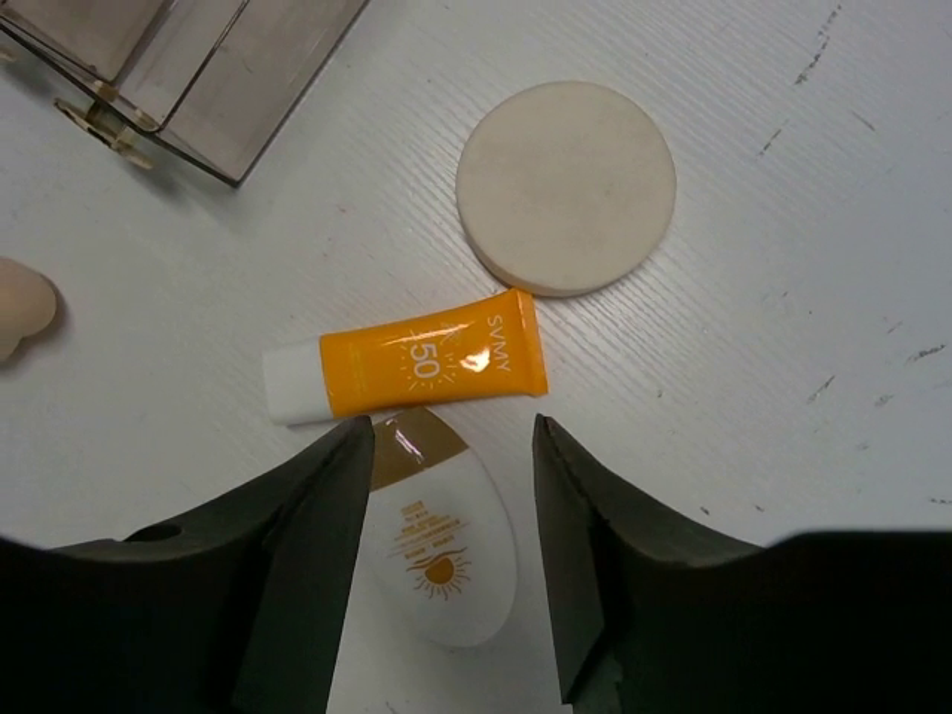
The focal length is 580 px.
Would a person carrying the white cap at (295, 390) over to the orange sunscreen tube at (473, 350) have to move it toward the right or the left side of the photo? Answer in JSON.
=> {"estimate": "right"}
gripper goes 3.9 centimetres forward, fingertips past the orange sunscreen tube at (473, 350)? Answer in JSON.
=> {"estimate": false}
